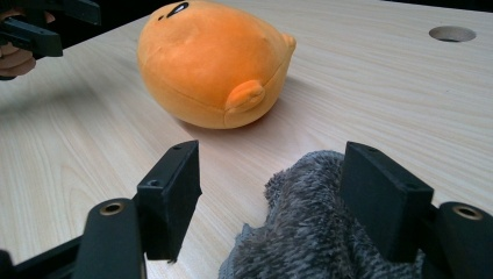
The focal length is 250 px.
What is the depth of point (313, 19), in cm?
42.6
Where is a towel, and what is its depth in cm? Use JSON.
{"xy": [314, 238], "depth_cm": 10.2}
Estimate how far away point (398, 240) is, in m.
0.070
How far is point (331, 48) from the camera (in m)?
0.344
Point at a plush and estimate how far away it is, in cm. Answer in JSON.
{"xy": [212, 64], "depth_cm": 19.4}
